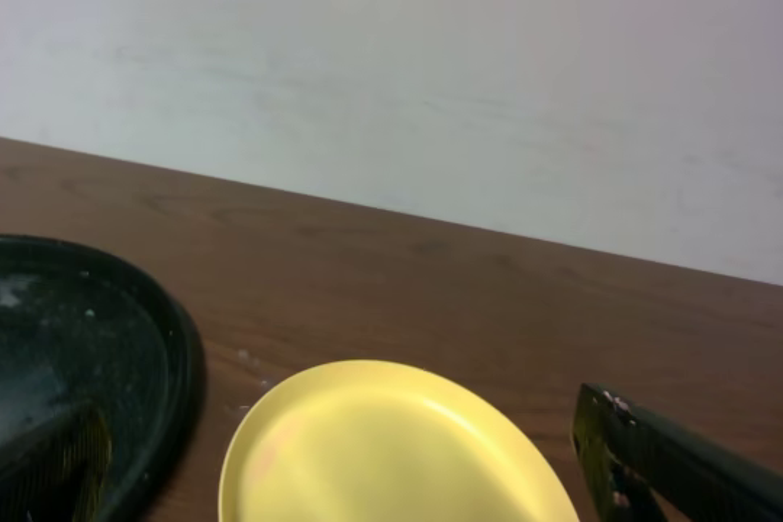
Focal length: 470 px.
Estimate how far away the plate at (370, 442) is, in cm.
27.4
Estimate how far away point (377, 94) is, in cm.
55.6
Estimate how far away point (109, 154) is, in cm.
66.8
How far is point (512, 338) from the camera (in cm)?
40.9
